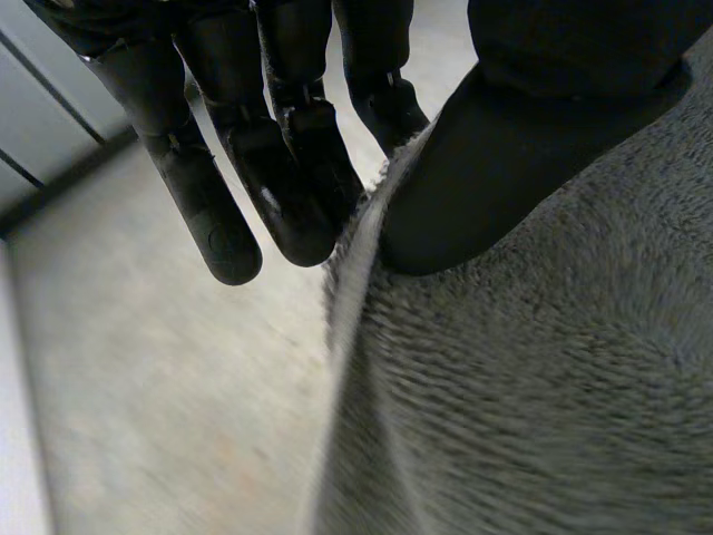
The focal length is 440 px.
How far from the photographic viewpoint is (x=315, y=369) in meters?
0.646

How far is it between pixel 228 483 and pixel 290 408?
0.406ft

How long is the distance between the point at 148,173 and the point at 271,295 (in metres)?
0.584

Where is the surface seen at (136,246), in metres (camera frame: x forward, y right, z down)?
(0.936, -0.475, -0.052)

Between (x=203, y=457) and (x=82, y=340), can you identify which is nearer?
(x=203, y=457)

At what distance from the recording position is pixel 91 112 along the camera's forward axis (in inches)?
44.94

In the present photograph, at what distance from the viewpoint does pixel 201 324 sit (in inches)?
29.93

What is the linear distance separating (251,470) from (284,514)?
7.7 cm

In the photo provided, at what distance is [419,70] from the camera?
1.001 meters

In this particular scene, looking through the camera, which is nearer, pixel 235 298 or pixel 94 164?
pixel 235 298

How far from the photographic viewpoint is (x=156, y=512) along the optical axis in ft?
1.933

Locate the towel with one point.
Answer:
(535, 390)

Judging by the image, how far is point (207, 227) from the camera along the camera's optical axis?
0.403 ft

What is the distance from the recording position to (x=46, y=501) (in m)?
0.650

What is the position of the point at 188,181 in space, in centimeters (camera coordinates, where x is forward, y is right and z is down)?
(12.4, -4.8, -2.6)

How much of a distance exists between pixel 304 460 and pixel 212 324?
30.0 centimetres

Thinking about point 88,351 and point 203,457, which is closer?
point 203,457

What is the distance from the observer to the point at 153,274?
0.870m
